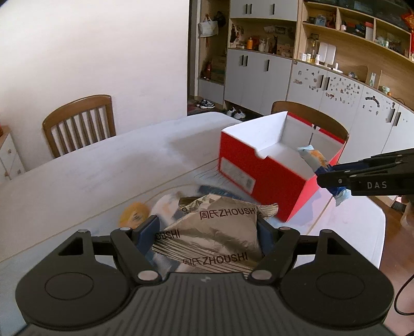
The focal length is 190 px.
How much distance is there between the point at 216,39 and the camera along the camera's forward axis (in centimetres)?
251.2

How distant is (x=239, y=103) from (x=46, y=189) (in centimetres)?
256.3

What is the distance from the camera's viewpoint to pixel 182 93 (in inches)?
54.69

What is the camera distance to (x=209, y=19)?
236.0 centimetres

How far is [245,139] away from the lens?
0.47m

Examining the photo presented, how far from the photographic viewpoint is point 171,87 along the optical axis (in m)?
1.29

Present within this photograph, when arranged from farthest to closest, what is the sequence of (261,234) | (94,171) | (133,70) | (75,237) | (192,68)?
(192,68), (133,70), (94,171), (261,234), (75,237)

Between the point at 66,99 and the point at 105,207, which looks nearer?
the point at 105,207

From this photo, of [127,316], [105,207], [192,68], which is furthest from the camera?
[192,68]

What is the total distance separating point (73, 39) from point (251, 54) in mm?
2042

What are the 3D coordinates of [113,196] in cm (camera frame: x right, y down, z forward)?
(-19.7, 5.2, 38.1)

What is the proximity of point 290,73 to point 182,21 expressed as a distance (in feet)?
4.38

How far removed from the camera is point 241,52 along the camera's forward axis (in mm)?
2155

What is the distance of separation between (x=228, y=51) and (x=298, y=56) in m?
1.03

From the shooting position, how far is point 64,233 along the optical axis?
290mm

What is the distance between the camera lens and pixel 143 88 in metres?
1.16

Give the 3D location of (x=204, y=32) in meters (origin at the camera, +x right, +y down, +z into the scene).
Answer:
(-0.008, -2.186, 2.442)

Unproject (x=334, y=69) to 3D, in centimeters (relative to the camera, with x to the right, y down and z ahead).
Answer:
(135.3, -107.7, 148.1)

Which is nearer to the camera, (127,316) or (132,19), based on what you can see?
(127,316)

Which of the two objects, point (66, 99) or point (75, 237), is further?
point (66, 99)

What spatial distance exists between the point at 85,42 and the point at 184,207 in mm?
1155

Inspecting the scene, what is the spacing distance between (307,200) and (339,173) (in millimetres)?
230

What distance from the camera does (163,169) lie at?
46.3 cm
